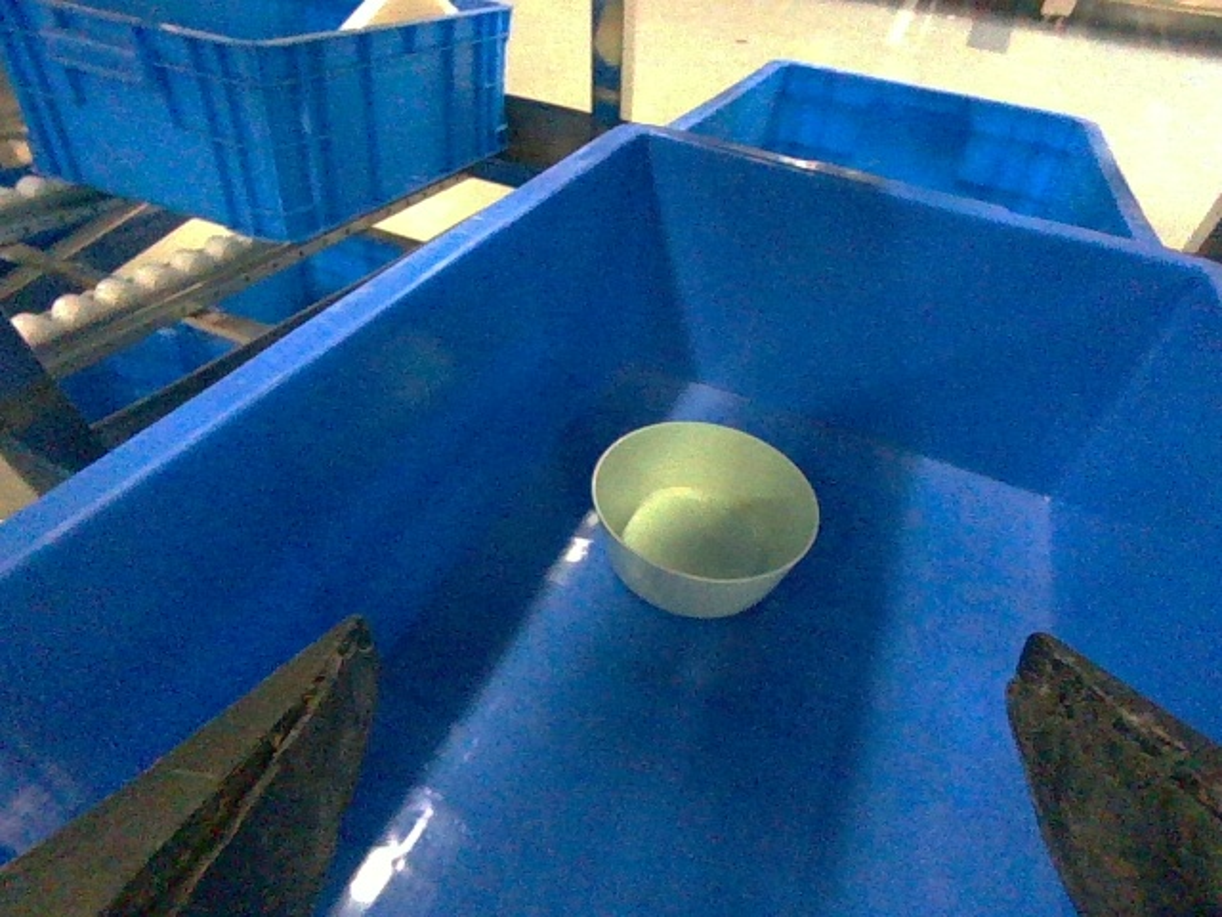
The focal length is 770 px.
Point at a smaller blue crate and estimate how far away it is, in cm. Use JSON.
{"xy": [1037, 163], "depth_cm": 77.1}
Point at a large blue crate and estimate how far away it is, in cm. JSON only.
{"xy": [197, 109], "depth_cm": 62.6}
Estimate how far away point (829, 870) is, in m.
0.310
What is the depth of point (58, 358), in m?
0.565
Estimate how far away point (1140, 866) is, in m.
0.077
